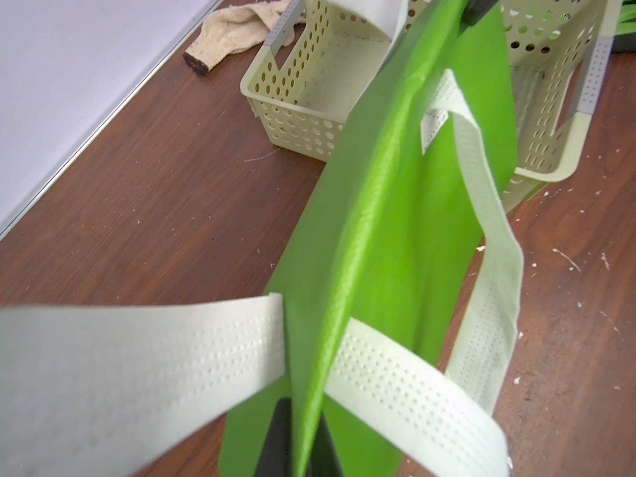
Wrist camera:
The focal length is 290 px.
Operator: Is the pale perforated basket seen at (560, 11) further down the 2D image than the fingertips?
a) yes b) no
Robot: b)
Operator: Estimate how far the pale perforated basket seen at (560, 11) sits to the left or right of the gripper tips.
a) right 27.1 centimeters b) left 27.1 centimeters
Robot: a)
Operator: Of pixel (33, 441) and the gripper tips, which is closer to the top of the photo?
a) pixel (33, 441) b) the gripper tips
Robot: b)
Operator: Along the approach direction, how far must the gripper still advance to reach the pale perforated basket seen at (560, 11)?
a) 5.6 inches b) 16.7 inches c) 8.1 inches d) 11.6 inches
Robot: d)
